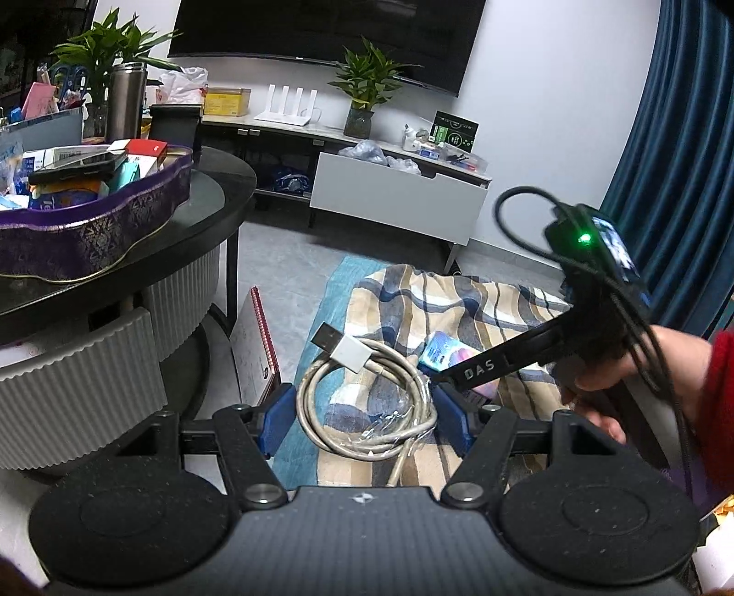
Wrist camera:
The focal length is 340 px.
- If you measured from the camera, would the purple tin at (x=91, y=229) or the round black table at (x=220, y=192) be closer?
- Pretty sure it's the purple tin.
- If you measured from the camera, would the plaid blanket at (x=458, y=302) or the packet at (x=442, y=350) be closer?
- Pretty sure it's the packet.
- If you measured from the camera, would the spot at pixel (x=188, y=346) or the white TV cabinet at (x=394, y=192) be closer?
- Pretty sure it's the spot at pixel (x=188, y=346).
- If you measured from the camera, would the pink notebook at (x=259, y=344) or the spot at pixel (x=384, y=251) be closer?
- Pretty sure it's the pink notebook at (x=259, y=344).
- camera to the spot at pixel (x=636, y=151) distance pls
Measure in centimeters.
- The camera is 109.7 centimeters from the spot at pixel (x=636, y=151).
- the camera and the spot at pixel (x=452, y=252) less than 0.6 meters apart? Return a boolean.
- False
